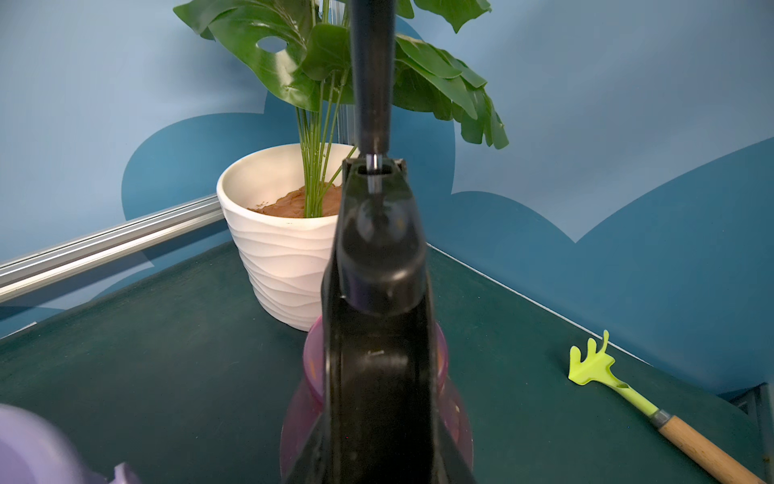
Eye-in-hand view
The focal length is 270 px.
Would sliding the leafy green plant at [304, 73] a little rightward in the image bring it nearer to the lime-green trowel at [589, 370]?
1) no
2) yes
Answer:
2
After rotating the photo 90 degrees clockwise, is the leafy green plant at [304, 73] lower or higher than the lime-green trowel at [589, 370]?
1) lower
2) higher
Answer:
2
Measuring distance in pixels from the image's bottom edge, which of the lime-green trowel at [589, 370] or the leafy green plant at [304, 73] is closer?
1) the lime-green trowel
2) the leafy green plant
Answer:
1
